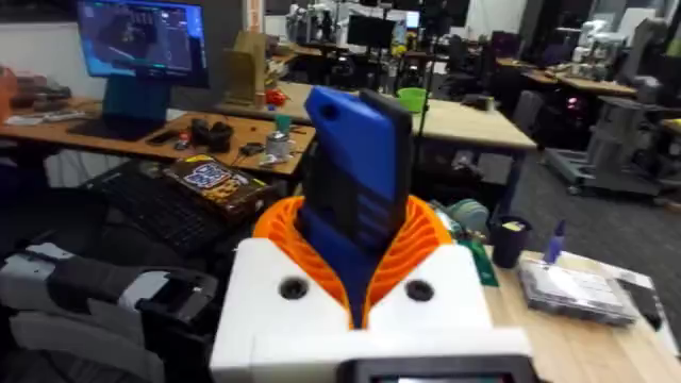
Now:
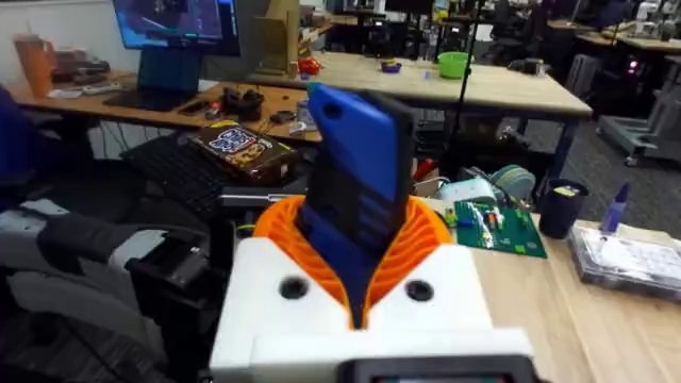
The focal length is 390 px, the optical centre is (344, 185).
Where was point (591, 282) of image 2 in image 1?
[536, 308]
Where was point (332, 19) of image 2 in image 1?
[296, 49]
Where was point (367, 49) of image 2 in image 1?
[331, 81]
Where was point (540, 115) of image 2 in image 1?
[490, 148]
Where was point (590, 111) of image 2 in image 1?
[535, 144]
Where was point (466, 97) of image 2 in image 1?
[424, 131]
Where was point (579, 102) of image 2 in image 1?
[525, 136]
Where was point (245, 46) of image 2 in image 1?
[213, 78]
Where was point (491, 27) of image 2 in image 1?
[445, 64]
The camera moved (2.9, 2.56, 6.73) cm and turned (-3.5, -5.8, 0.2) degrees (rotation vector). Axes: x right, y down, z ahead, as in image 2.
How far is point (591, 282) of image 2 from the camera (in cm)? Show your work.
Same point in image 1: (536, 308)
Lens distortion: small
Without the rotation = (536, 308) rotated by (3.5, 5.8, -0.2) degrees = (584, 288)
Shift in x = 584 − 591 = -7 px, too small to triangulate
Depth ≈ 67.0 cm
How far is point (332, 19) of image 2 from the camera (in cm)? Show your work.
Same point in image 1: (296, 49)
Lens distortion: small
Without the rotation = (296, 49) rotated by (3.5, 5.8, -0.2) degrees = (335, 23)
Shift in y = 23 − 19 = 4 px, too small to triangulate
Depth ≈ 454.8 cm
